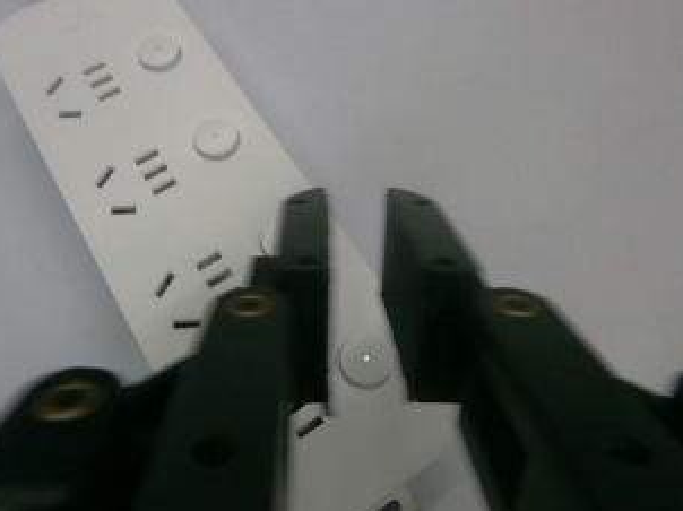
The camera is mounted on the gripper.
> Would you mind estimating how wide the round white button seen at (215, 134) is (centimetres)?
My estimate is 1.4 centimetres.
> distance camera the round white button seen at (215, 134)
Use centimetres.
16.2 centimetres, roughly.
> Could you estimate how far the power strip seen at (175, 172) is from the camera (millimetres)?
Close to 158 millimetres.
